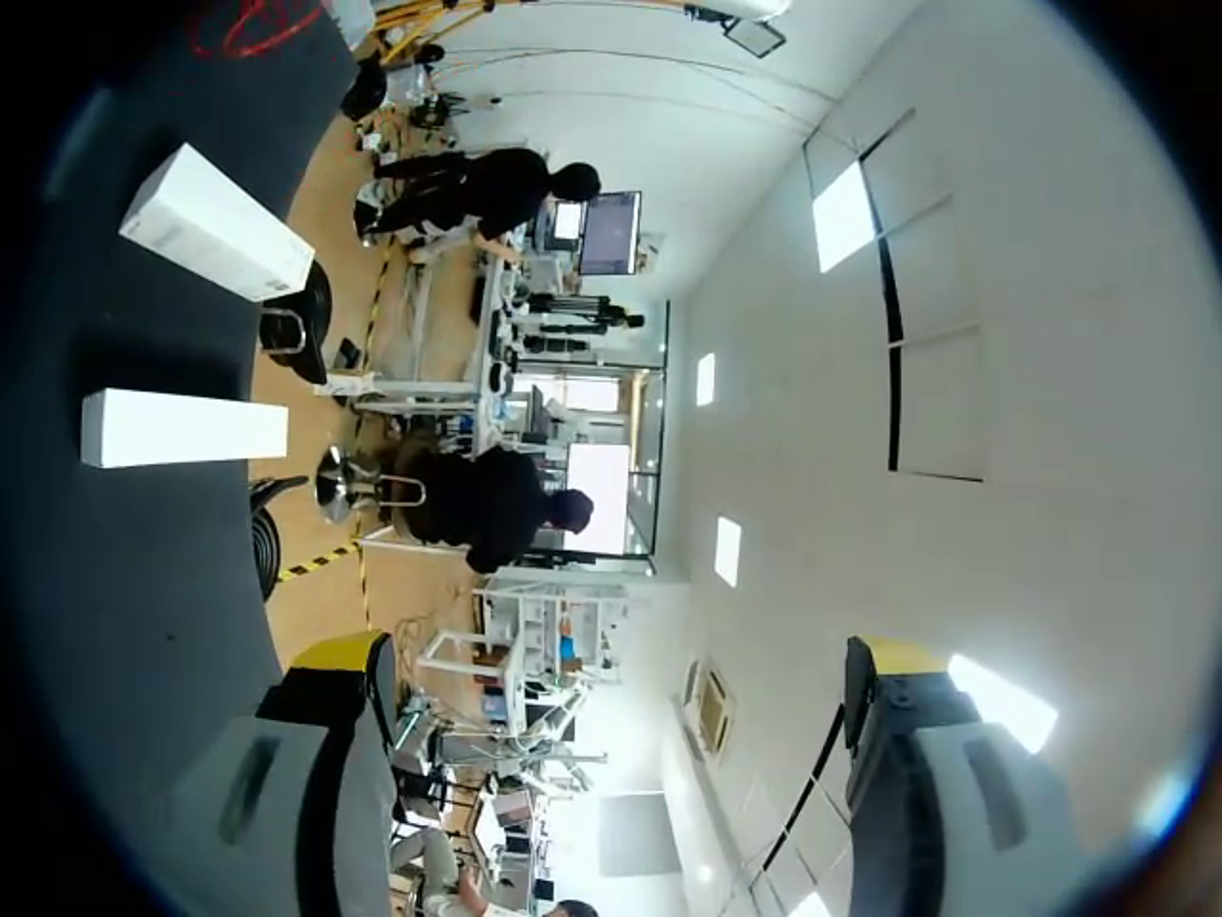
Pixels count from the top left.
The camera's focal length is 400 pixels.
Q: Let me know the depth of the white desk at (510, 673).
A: about 261.7 centimetres
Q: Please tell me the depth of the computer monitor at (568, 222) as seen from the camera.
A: about 220.0 centimetres
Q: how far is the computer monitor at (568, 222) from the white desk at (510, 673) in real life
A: about 313.3 centimetres
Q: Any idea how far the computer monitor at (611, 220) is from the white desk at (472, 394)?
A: about 138.2 centimetres
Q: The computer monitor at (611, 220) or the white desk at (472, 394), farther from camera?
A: the computer monitor
